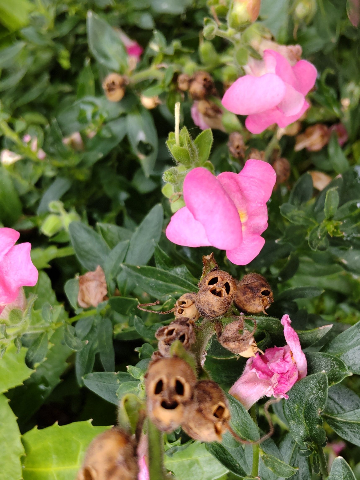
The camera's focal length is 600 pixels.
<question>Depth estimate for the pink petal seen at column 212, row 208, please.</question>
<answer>Estimated at 11.8 cm.</answer>
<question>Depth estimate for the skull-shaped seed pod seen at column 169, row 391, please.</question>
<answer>Estimated at 10.5 cm.</answer>
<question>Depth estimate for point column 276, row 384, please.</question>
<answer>Estimated at 13.0 cm.</answer>
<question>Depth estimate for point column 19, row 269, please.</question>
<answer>Estimated at 14.4 cm.</answer>
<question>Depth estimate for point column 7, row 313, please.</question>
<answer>Estimated at 15.3 cm.</answer>
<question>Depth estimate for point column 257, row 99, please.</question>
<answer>Estimated at 14.5 cm.</answer>
